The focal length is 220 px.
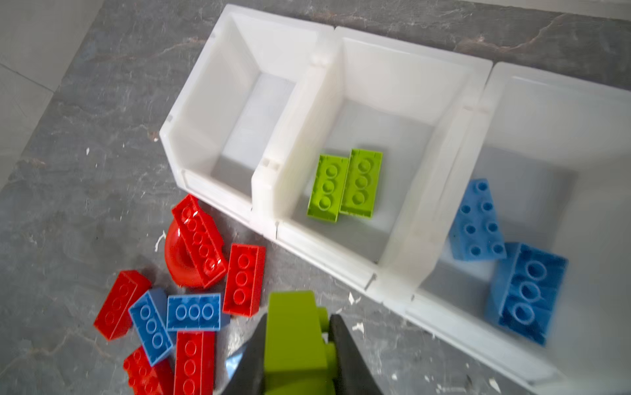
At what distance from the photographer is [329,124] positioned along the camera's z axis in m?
0.234

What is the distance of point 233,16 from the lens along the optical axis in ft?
0.718

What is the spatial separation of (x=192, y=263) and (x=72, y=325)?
19.8cm

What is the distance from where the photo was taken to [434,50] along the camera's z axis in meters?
0.163

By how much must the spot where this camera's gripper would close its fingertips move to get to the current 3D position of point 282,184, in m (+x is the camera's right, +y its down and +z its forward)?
(-0.015, -0.060, 0.090)

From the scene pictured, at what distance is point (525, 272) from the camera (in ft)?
0.554

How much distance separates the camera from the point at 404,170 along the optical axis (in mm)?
223

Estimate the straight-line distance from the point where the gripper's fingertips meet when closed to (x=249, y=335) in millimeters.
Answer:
173

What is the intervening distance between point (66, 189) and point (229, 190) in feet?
1.027

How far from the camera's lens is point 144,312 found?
0.808ft

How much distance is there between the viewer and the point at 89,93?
0.371 m

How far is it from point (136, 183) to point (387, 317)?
1.149 feet

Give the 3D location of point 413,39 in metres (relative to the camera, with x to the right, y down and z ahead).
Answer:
(0.129, -0.170, 0.253)

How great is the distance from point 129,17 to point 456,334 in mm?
608

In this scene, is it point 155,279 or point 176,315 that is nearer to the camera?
point 176,315

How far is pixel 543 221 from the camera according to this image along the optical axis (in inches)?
7.45

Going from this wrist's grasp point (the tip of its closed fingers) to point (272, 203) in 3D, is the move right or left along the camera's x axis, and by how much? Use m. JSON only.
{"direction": "left", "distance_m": 0.024}

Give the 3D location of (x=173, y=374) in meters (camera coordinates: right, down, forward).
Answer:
(-0.142, 0.182, 0.243)

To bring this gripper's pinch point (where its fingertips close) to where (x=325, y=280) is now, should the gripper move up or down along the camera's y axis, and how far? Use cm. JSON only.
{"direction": "down", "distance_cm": 2.9}

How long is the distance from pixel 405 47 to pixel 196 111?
0.197 m

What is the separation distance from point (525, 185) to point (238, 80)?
0.306 meters

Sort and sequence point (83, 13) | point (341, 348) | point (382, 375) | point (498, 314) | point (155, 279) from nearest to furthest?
1. point (341, 348)
2. point (498, 314)
3. point (382, 375)
4. point (155, 279)
5. point (83, 13)

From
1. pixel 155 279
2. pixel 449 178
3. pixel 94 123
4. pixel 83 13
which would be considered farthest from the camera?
pixel 83 13

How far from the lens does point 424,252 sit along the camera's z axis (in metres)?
0.138

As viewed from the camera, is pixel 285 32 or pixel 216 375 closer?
pixel 285 32

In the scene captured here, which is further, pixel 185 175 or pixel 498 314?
pixel 185 175

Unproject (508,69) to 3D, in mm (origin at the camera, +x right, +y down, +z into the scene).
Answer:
(138, -80, 147)
